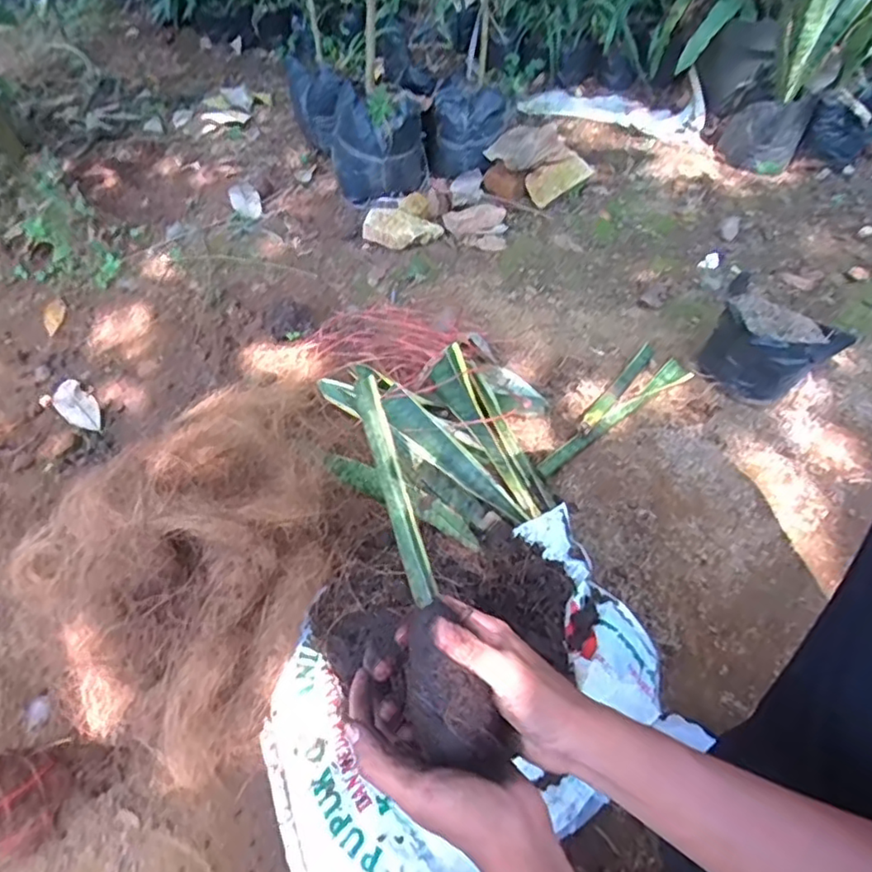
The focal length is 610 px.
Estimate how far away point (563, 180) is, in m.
1.210
